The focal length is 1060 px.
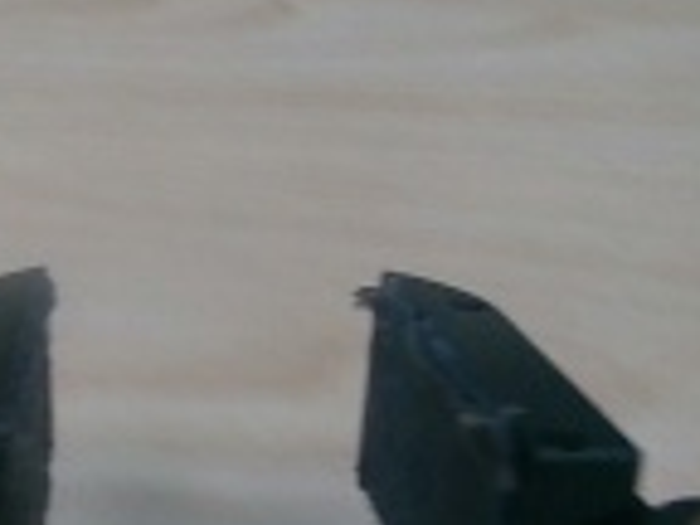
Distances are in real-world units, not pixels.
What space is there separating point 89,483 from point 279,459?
0.032 meters

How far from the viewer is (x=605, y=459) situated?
78 mm

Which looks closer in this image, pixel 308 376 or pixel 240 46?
pixel 308 376

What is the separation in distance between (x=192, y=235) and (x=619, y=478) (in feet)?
0.460

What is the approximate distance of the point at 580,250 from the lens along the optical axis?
222mm

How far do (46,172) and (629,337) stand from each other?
117 mm

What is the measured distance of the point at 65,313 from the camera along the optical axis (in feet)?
0.626

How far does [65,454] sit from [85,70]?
0.098m

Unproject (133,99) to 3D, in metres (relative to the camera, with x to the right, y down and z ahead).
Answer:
(-0.048, -0.036, 0.230)

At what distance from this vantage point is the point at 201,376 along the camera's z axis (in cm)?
18.7

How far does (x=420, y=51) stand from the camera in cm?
25.5

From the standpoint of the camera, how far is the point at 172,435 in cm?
17.9

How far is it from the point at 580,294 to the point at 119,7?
0.404ft

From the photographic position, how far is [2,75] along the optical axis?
0.229m

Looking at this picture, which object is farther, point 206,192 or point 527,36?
point 527,36

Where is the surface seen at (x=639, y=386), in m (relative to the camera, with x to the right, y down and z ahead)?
(0.050, 0.022, 0.203)

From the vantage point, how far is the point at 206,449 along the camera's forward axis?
17.8 centimetres

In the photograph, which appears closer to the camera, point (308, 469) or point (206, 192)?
point (308, 469)

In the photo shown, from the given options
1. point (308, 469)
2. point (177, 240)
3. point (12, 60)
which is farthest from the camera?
point (12, 60)

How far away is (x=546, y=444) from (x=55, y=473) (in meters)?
0.113

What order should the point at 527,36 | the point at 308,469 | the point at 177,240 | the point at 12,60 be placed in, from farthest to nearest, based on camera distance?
the point at 527,36 > the point at 12,60 > the point at 177,240 > the point at 308,469

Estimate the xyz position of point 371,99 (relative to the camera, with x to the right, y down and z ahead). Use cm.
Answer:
(0.4, -3.6, 24.2)

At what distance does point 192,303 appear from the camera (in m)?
0.197
